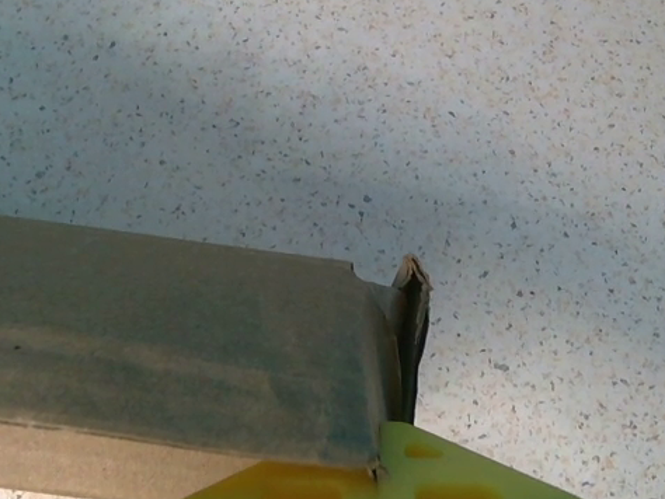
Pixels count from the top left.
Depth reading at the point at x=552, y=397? about 25.9 centimeters
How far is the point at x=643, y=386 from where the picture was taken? about 25.9 centimeters
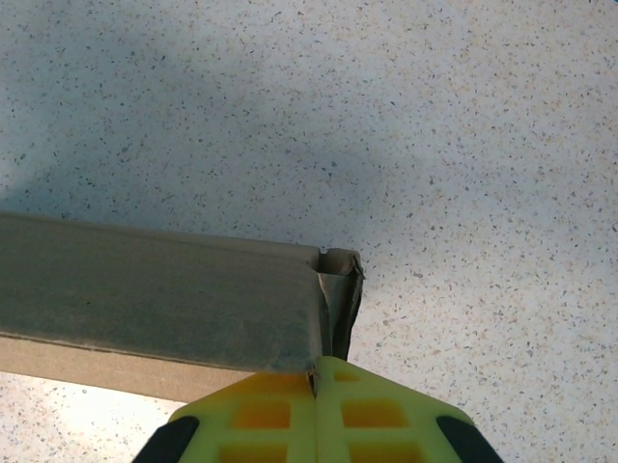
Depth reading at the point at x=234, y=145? about 30.5 centimeters
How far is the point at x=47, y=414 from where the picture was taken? about 28.6 centimeters
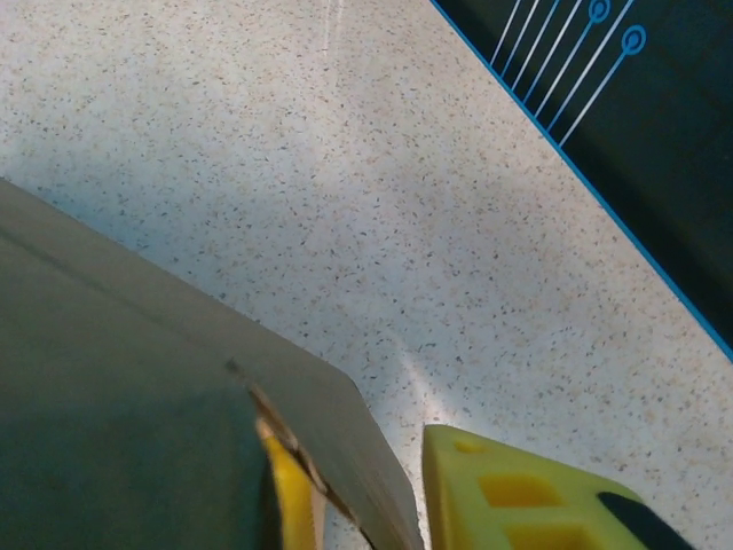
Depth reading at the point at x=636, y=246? about 33.0 centimeters
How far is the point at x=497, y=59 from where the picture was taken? about 41.3 centimeters
